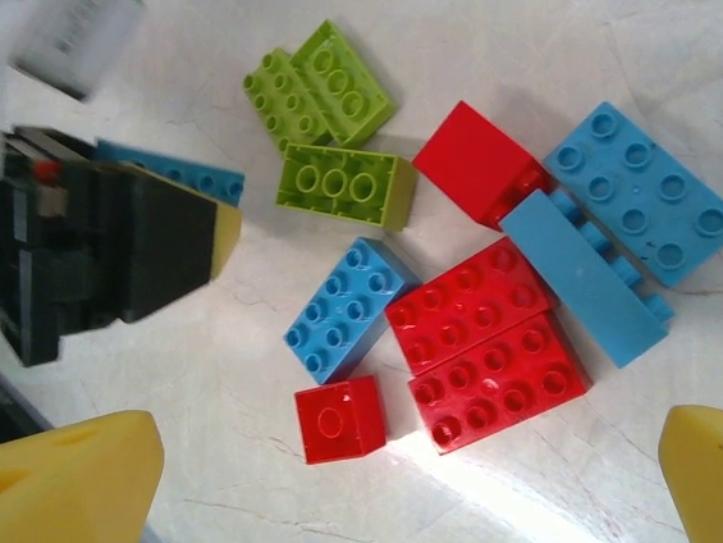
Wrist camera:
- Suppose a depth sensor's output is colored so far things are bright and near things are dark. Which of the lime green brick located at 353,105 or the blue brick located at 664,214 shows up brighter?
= the lime green brick
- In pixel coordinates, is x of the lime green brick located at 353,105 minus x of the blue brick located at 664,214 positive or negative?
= negative
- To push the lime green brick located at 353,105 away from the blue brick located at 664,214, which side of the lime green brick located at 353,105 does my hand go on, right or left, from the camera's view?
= right
